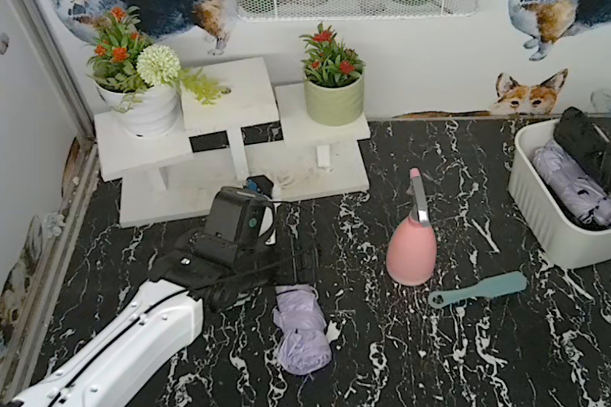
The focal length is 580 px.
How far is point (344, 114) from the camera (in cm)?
100.2
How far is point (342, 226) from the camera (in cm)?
107.6
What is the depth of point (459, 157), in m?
1.178
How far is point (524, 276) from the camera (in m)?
0.996
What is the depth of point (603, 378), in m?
0.890
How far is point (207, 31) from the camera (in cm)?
110.4
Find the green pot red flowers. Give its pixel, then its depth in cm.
(333, 75), 92.7 cm
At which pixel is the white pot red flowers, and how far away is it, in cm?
(140, 78), 89.7 cm
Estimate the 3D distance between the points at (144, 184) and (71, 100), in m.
0.246
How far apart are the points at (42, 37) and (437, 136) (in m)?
0.785
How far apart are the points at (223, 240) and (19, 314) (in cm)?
58.9
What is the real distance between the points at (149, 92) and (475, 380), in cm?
66.7
